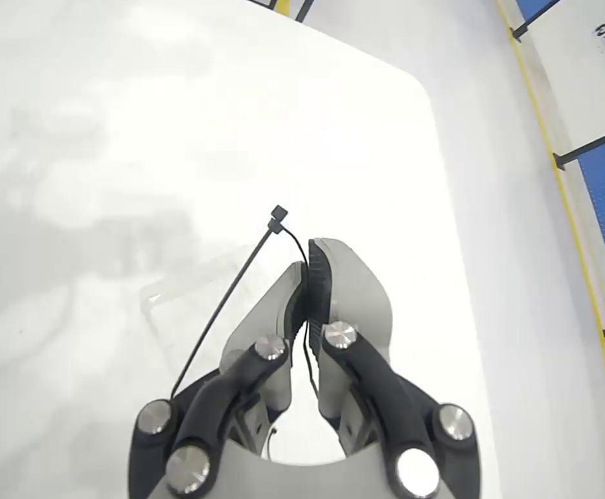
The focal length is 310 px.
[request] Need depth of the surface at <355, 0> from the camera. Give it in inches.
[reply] 74.6in from the camera.
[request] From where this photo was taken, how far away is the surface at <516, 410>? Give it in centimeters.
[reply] Somewhere near 158.8cm.
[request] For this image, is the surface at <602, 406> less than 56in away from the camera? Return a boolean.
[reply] False
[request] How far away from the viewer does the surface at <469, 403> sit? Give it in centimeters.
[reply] That's 39.2cm.
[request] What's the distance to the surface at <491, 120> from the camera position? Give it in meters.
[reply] It's about 2.311m away.
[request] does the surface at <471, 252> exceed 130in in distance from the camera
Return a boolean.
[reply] False
